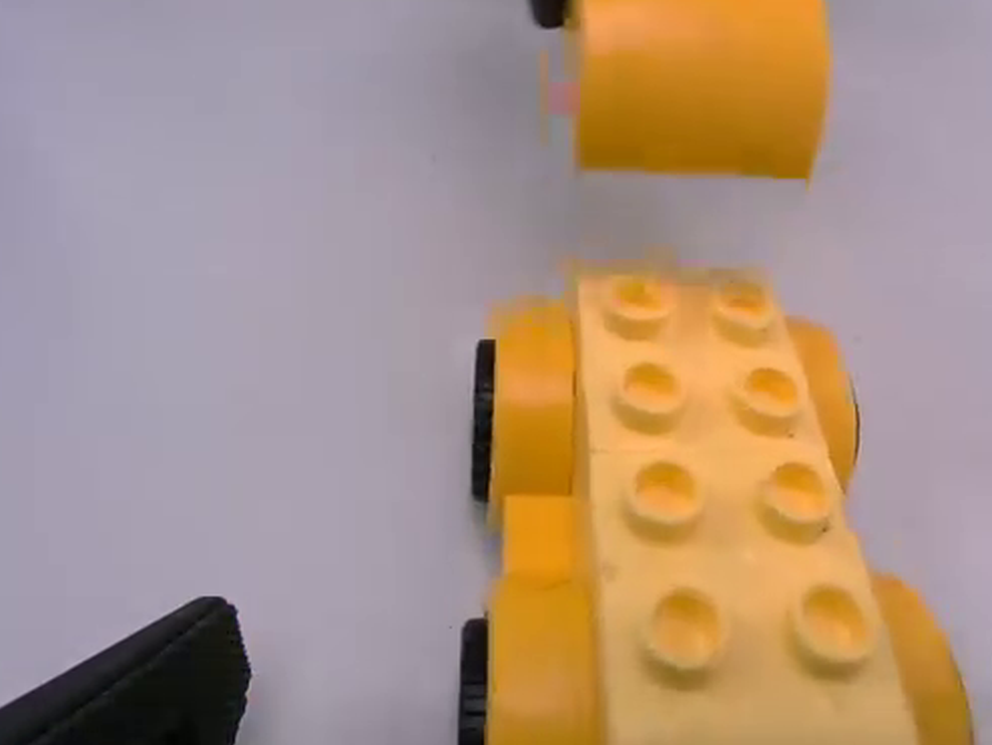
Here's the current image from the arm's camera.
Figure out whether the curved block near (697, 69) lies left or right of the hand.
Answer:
right
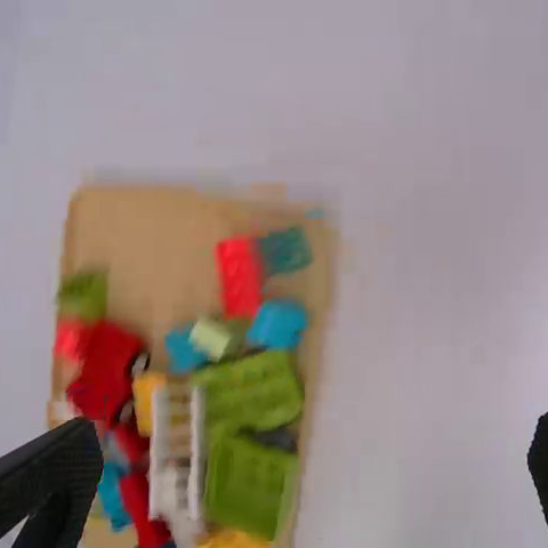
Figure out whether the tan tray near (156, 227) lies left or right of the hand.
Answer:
left
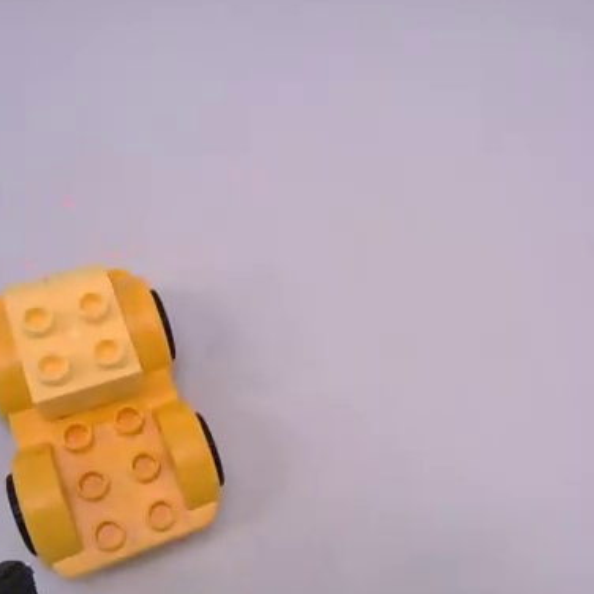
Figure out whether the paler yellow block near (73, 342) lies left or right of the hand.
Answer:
left
